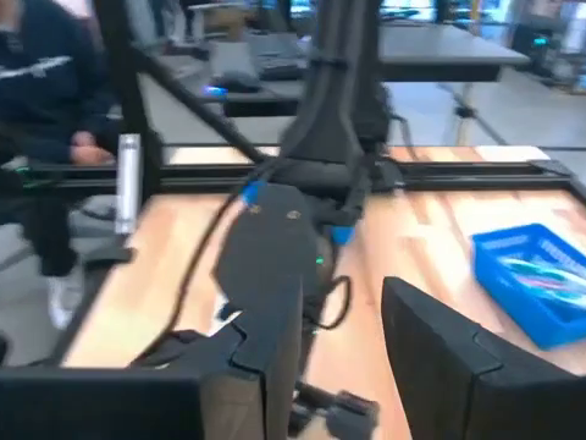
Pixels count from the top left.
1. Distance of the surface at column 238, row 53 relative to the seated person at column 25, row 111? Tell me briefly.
26.0 in
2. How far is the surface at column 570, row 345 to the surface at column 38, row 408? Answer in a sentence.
I get 19.8 in.
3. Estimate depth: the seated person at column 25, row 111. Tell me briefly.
Depth: 28.5 in.
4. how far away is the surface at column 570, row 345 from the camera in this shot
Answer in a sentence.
I'd say 16.0 in.
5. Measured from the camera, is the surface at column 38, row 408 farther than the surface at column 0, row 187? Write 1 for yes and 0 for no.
0
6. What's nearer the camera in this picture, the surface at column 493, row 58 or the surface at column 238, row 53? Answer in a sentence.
It's the surface at column 493, row 58.
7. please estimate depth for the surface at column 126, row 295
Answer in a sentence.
The depth is 19.1 in.
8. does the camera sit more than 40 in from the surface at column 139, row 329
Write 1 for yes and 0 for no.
0
